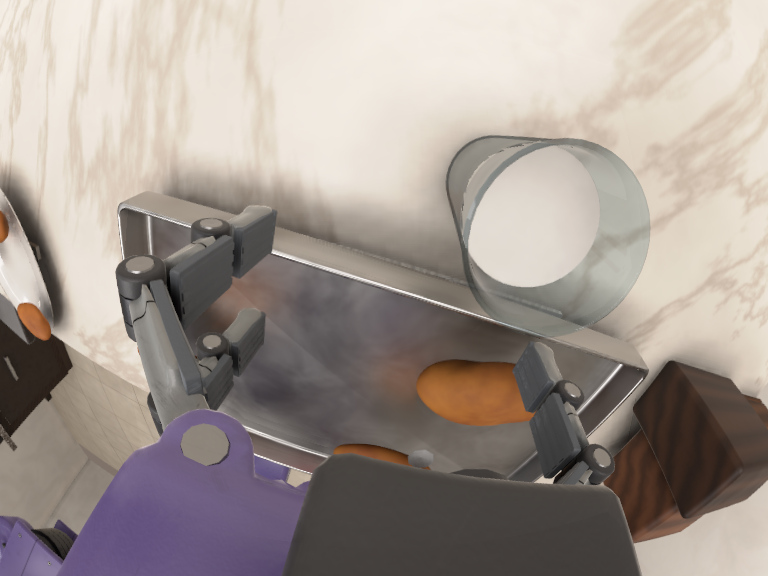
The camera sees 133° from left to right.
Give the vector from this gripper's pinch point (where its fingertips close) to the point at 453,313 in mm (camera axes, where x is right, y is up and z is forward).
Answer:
(43, -3, 83)

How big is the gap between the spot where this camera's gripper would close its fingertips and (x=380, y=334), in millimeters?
104

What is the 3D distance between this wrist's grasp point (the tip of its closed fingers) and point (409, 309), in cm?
8.7

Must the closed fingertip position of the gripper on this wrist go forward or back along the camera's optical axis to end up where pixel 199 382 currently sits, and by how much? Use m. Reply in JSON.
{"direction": "back", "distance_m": 0.100}

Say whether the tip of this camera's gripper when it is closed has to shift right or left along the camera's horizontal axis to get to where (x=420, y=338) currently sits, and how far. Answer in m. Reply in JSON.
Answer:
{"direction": "right", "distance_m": 0.021}

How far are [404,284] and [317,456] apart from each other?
27.6cm

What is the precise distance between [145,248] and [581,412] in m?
0.44

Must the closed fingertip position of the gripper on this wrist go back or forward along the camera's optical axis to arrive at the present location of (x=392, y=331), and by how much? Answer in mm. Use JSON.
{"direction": "forward", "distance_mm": 98}

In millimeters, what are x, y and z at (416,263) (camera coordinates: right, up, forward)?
(24, 18, 247)

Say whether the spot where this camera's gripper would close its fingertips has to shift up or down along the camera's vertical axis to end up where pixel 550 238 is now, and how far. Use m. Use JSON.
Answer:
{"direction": "up", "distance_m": 0.038}

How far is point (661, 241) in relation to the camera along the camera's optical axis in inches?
8.28

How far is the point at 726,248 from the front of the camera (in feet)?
0.65

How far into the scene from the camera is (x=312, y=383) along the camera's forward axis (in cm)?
29.5

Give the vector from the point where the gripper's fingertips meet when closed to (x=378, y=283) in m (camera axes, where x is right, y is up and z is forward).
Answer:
(-0.010, 0.018, 0.044)

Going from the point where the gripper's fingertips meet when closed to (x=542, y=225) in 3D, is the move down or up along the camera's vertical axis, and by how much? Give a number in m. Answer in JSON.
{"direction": "up", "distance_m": 0.043}

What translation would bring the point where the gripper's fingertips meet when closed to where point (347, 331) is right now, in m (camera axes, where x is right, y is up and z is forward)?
(-0.036, -0.018, 0.104)

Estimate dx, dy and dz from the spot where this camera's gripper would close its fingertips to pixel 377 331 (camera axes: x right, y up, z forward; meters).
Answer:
(-0.012, -0.018, 0.100)

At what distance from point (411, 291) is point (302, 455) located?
279 mm

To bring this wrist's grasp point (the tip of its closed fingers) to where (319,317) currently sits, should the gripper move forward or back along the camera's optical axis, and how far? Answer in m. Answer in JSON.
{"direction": "forward", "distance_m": 0.100}

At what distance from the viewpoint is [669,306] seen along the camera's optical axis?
23.5 centimetres
